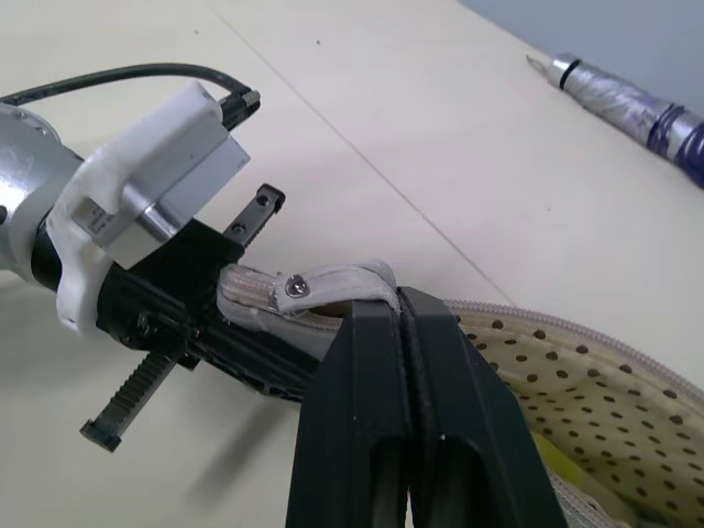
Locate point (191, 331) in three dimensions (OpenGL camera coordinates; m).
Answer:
(-0.052, -0.023, -0.147)

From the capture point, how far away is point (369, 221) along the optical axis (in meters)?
0.341

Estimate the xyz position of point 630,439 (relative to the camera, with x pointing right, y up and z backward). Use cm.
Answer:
(10.2, -6.3, -15.4)

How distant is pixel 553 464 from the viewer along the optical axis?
0.630ft

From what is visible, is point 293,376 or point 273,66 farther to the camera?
point 273,66

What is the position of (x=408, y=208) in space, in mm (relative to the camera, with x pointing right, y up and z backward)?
(51, 45, -358)

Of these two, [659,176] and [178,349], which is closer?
[178,349]

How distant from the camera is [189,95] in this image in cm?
11.3

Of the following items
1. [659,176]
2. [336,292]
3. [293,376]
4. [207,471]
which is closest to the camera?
[336,292]

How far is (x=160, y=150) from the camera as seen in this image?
10.8cm

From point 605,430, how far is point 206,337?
148 millimetres

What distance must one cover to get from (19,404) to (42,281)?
3.85 inches

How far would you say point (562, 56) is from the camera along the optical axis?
533 millimetres

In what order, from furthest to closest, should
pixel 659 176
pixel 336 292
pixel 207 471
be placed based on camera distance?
1. pixel 659 176
2. pixel 207 471
3. pixel 336 292

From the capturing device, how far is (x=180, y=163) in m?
0.114

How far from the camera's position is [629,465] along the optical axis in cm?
18.0

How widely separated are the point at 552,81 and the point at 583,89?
44 mm

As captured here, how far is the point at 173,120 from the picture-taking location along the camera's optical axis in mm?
110

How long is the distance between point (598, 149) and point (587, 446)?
0.388 meters

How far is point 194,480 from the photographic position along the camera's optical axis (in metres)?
0.202

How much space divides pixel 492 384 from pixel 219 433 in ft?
0.610

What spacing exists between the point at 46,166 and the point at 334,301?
0.123 metres

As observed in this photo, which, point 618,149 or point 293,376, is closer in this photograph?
point 293,376
